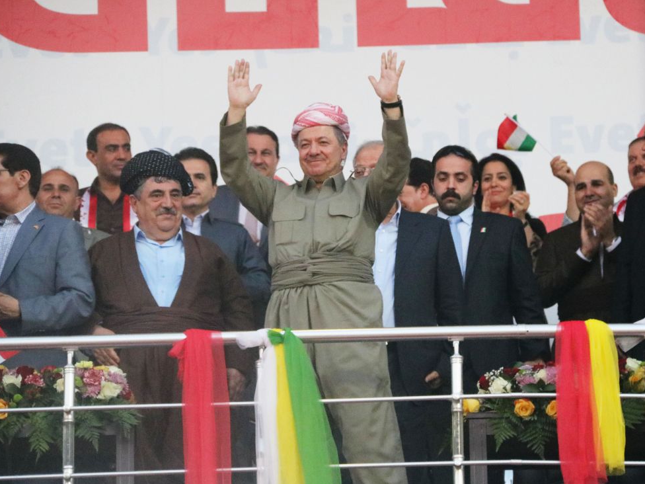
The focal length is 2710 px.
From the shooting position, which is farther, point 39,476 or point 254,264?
point 254,264

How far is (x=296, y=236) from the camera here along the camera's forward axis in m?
11.7

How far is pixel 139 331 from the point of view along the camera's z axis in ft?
41.3

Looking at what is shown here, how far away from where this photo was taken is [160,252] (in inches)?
522

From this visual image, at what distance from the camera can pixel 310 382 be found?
10735 millimetres

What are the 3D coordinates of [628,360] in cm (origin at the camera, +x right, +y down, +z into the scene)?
(133, 51, 1176)

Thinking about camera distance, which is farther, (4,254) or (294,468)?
(4,254)

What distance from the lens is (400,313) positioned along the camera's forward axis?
13420 mm

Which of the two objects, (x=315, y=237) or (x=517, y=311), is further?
(x=517, y=311)

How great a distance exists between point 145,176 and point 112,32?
3965mm

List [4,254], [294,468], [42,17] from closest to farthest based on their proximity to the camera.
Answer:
[294,468], [4,254], [42,17]

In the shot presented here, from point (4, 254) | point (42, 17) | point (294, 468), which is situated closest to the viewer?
point (294, 468)

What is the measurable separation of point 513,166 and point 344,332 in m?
6.10

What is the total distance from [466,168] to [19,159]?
2.47 m

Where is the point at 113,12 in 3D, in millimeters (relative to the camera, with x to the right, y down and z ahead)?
(-1325, -1460, 17243)

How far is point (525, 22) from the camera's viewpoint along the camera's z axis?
56.4 ft

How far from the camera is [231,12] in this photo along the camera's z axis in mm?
17223

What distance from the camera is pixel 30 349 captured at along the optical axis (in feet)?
35.5

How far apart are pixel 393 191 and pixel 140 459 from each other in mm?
1585

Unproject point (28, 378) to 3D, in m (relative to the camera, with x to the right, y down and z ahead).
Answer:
(-1.26, 0.59, 11.63)

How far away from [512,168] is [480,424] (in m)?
5.15

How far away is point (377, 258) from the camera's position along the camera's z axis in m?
13.9

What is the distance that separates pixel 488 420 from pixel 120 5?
6410 millimetres
